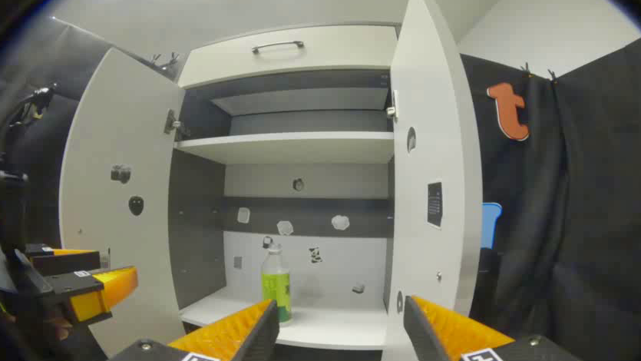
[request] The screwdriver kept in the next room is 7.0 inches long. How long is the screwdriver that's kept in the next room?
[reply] 7.0 inches long
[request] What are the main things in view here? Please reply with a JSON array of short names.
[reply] ["cabinet", "cabinet doors", "bottle", "stickers", "orange gripper fingers", "black curtains", "red letter t", "blue object"]
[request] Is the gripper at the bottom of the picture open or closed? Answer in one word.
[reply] Open
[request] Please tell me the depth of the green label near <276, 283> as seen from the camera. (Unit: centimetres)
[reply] 50.8 centimeters
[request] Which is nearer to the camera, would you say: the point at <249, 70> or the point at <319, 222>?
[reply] the point at <249, 70>
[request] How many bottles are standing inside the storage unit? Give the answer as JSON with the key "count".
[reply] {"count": 1}
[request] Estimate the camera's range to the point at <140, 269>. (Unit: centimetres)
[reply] 34.8 centimeters
